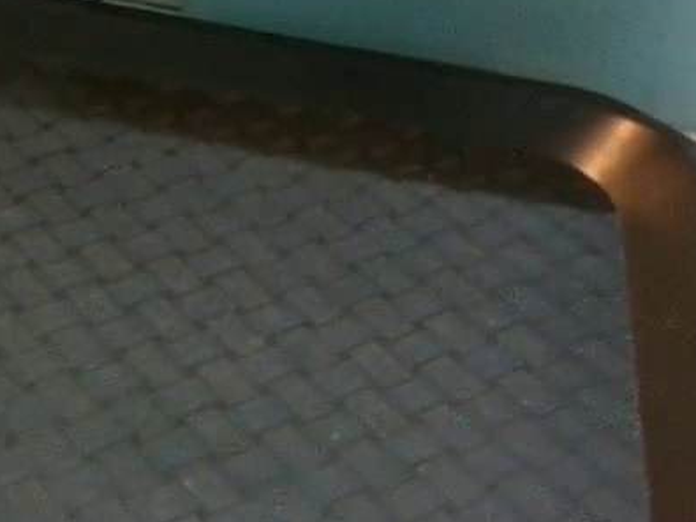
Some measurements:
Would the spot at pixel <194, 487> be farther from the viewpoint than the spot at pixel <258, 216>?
No
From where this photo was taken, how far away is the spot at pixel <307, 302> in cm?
35.0 cm
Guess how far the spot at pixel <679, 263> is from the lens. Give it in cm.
35.8 cm
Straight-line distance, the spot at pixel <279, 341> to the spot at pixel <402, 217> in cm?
5.7 cm
